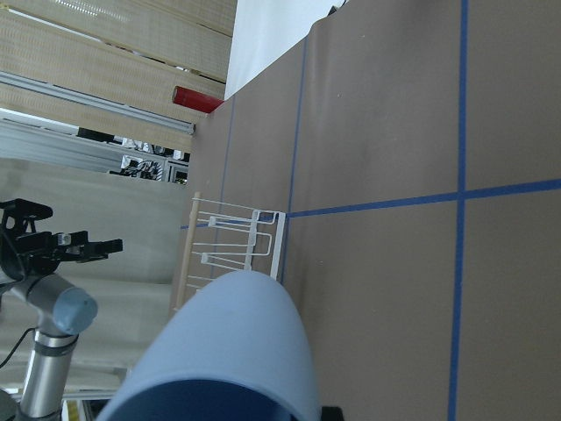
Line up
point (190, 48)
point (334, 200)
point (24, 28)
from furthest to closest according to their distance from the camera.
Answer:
point (190, 48) → point (24, 28) → point (334, 200)

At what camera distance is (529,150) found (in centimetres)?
41.1

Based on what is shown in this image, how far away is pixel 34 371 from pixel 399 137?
75.1 centimetres

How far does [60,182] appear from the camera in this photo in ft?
6.149

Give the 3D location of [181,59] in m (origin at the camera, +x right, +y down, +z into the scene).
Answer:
(-0.483, -0.726, 1.959)

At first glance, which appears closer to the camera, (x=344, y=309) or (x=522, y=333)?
(x=522, y=333)

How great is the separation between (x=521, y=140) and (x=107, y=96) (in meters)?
1.821

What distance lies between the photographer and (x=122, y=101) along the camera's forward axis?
1875 mm

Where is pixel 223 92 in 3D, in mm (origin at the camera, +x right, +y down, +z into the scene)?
(-288, -591, 2051)

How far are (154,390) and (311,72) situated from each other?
30.82 inches

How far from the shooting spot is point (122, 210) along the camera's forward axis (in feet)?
6.508

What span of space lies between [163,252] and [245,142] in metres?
1.159

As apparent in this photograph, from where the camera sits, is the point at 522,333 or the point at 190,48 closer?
the point at 522,333

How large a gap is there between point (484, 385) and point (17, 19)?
2.018 metres

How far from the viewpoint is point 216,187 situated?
123.6 cm

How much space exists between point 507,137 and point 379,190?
196mm

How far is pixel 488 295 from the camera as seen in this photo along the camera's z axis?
423mm

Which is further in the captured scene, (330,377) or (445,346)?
(330,377)

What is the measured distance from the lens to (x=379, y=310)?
1.826 feet

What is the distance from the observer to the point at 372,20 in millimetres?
680

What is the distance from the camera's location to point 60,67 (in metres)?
1.737

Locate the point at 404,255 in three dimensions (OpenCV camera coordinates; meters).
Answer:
(0.163, 0.061, 0.533)

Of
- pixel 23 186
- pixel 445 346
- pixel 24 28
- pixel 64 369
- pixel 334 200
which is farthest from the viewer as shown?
pixel 23 186
